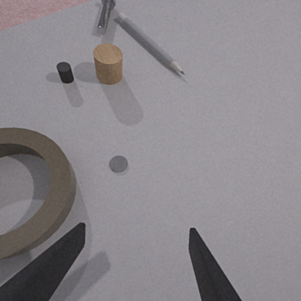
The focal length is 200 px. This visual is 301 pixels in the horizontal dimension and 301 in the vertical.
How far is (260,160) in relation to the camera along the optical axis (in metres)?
0.235

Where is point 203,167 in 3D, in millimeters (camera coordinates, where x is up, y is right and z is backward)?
(-19, 60, -220)

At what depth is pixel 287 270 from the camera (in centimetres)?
18.8

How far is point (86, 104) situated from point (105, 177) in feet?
0.297

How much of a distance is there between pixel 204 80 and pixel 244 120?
78 millimetres

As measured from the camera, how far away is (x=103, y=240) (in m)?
0.178

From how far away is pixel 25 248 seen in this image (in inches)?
5.88

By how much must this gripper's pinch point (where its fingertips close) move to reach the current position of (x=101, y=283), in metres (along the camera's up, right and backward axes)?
(-0.056, -0.032, -0.041)

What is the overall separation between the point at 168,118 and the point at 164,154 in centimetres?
4.9

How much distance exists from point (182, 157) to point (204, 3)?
313 millimetres

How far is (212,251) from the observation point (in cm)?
18.6

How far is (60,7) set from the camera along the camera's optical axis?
1.198 m

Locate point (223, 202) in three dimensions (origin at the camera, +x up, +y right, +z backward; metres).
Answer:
(-0.055, 0.078, -0.207)

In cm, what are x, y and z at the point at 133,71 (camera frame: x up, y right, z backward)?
(10.6, -2.3, -26.4)

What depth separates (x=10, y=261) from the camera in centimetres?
16.3

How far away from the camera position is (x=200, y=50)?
301mm

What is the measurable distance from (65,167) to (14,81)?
13.6 centimetres

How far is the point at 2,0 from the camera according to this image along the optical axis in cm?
115.0

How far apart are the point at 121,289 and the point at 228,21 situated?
42.2 cm
